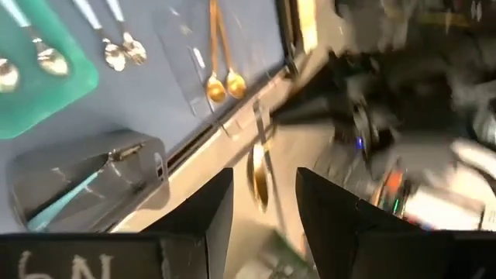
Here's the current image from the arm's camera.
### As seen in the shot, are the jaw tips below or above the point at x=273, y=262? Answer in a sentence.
The jaw tips appear above the point at x=273, y=262 in the shot.

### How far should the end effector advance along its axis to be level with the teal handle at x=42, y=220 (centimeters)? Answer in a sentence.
In the gripper's forward direction, the gap from the tips to the teal handle at x=42, y=220 measures 20.4 centimeters.

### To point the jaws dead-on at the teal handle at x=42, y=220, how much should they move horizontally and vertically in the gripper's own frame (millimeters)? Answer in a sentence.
The in-plane displacement from the gripper axis to the teal handle at x=42, y=220 amounts to 310 millimeters left and 187 millimeters down.

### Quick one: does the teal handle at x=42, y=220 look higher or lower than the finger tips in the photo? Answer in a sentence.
In the photo, the teal handle at x=42, y=220 appears lower than the finger tips.

